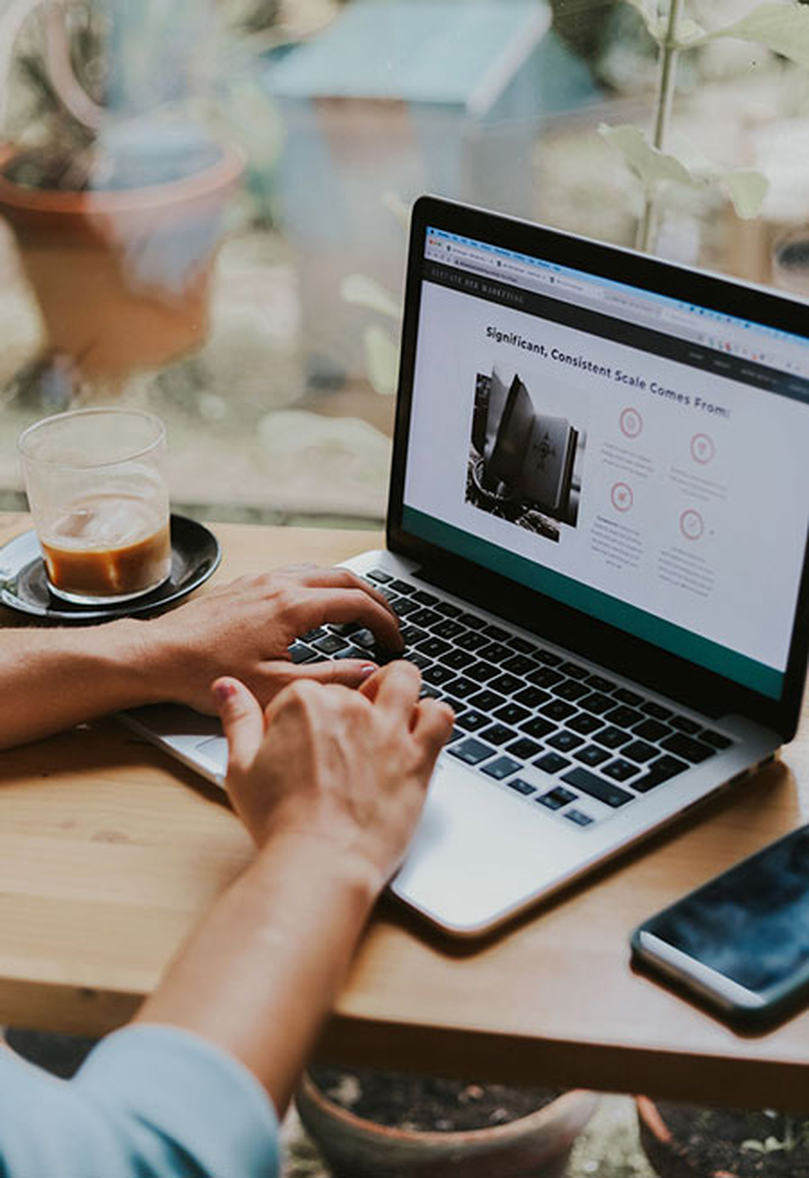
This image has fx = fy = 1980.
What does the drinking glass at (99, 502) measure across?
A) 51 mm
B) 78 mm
B
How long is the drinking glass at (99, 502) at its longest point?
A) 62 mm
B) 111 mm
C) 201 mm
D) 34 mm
B
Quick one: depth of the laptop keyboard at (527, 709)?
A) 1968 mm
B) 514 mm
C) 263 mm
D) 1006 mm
D
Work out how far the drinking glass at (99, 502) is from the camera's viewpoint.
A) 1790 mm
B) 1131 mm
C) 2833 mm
B
